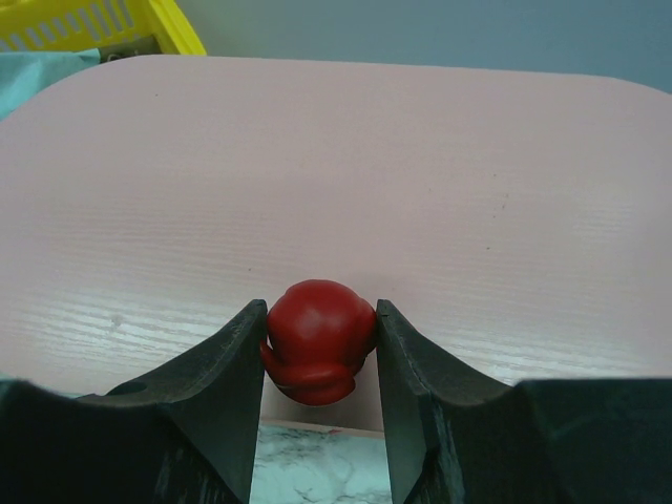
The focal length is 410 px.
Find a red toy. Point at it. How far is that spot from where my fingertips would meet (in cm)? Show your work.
Where the fingertips would meet: pixel (322, 308), depth ≈ 14.9 cm
Red toy: pixel (317, 338), depth ≈ 11.8 cm
Ahead = object depth − fingertip depth = 11.8 − 14.9 = -3.1 cm
Right of the fingertips ≈ 0.0 cm
Down from the fingertips ≈ 0.5 cm
Straight-line distance = √(ahead² + right² + down²) = √((-3.1)² + 0.0² + 0.5²) = 3.1 cm
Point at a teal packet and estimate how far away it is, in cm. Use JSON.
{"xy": [32, 74], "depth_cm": 42.8}
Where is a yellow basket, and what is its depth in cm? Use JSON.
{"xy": [95, 26], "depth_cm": 50.6}
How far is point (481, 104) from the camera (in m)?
0.208
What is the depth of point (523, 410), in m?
0.033
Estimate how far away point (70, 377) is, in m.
0.162
